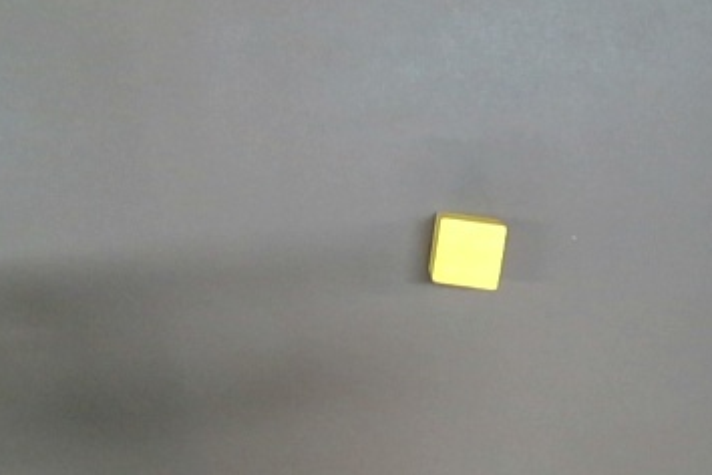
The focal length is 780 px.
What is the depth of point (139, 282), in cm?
62.8
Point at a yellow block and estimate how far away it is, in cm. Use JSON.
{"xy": [469, 242], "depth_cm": 58.2}
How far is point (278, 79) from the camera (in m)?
0.604
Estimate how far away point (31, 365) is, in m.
0.638
